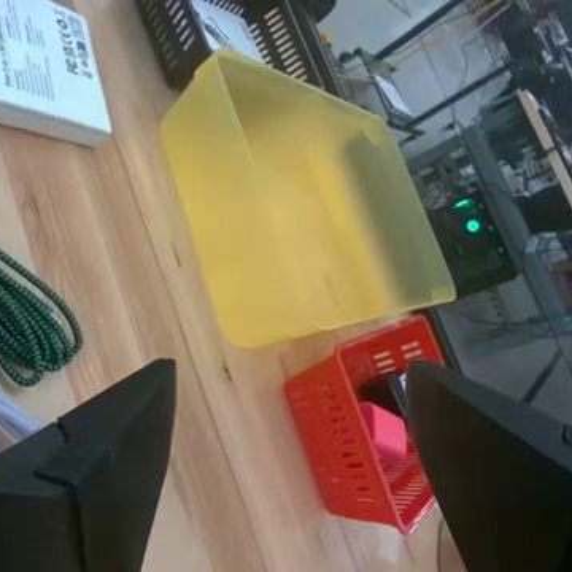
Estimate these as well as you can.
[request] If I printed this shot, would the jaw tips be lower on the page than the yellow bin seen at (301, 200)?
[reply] yes
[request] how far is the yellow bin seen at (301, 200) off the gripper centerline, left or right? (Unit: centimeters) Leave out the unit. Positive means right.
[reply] +3.8
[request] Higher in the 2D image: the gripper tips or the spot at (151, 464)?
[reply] the gripper tips
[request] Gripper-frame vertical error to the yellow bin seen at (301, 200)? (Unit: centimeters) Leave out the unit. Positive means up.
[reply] -3.4
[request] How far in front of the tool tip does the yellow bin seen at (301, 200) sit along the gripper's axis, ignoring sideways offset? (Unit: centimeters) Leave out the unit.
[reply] 36.4
